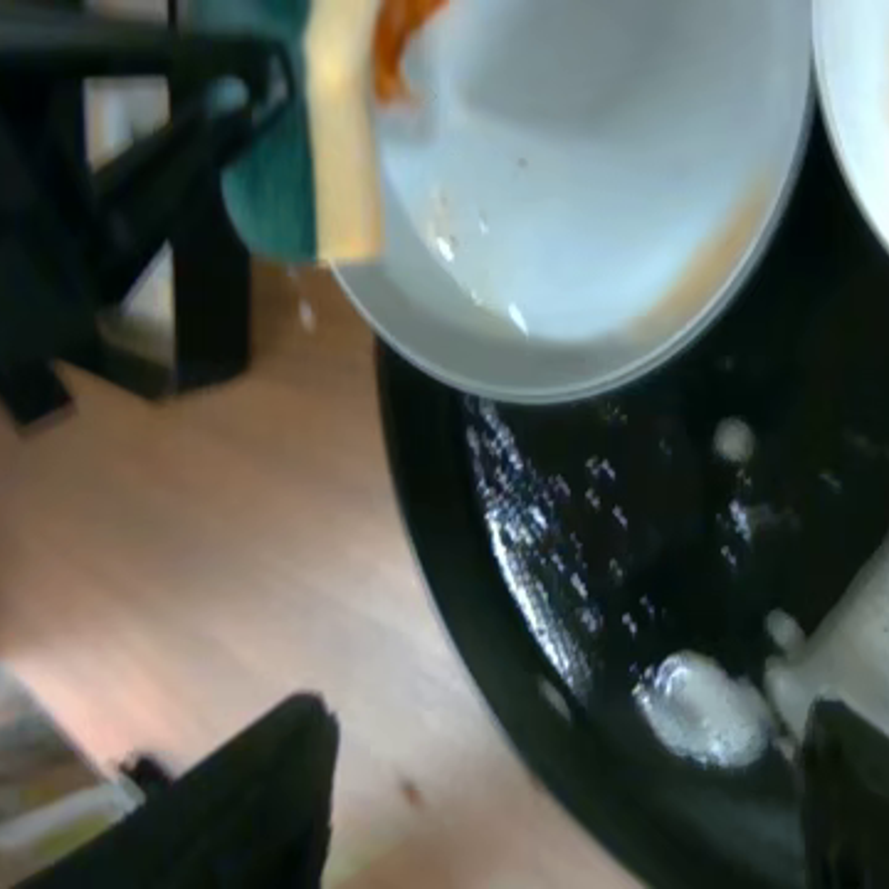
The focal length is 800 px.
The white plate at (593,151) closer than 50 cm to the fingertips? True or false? true
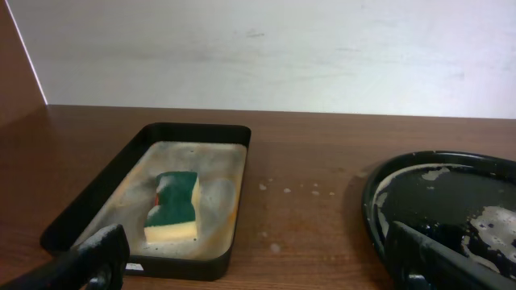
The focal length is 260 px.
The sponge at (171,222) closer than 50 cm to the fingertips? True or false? true
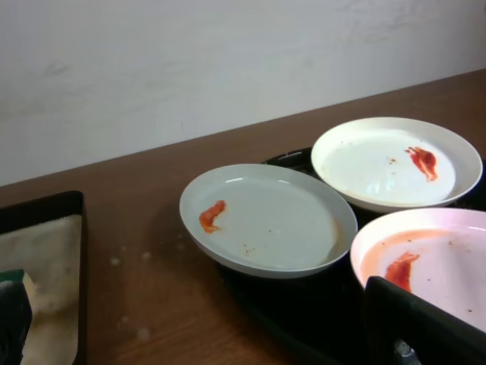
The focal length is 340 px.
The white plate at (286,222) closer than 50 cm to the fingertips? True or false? true
